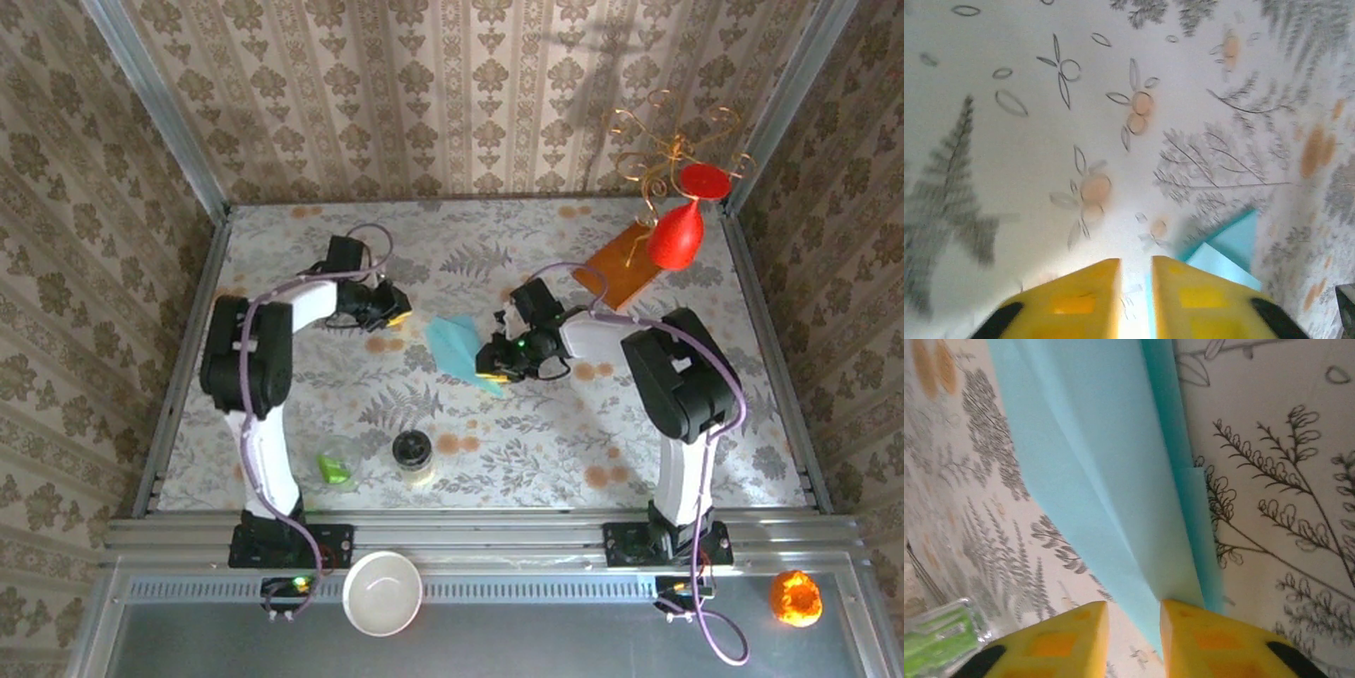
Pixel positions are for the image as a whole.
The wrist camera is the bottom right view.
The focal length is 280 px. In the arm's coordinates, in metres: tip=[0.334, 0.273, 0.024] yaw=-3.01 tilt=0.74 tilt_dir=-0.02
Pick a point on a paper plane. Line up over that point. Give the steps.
Paper plane: at (1108, 473)
Where the gripper would land: (1153, 598)
Gap right in the image ≈ -0.014 m
Gap up in the image ≈ 0.045 m
Image right, in the arm's axes = (cos(yaw), sin(yaw)) = (cos(-3.01), sin(-3.01)) = (-0.991, -0.131)
Image up, in the arm's axes = (-sin(yaw), cos(yaw)) = (0.131, -0.991)
Move = gap right × image right + gap up × image up = -0.014 × (-0.991, -0.131) + 0.045 × (0.131, -0.991) = (0.020, -0.043) m
Target = tip + move = (0.334, 0.273) + (0.020, -0.043) = (0.354, 0.230) m
Length of the move = √(0.020² + (-0.043)²) = 0.047 m
Lined up before the move (within 0.02 m)? 0.047 ≥ 0.02, so no
